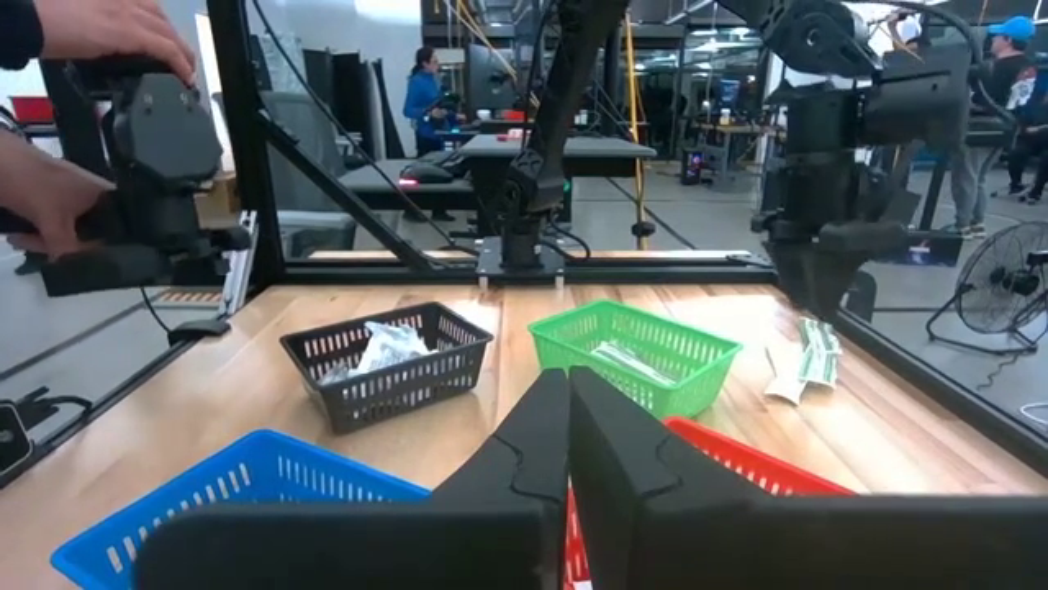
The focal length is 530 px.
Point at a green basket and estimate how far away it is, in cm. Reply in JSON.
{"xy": [690, 354], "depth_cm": 47.7}
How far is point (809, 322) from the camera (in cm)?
61.7
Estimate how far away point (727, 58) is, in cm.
398.8
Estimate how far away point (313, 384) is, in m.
0.402
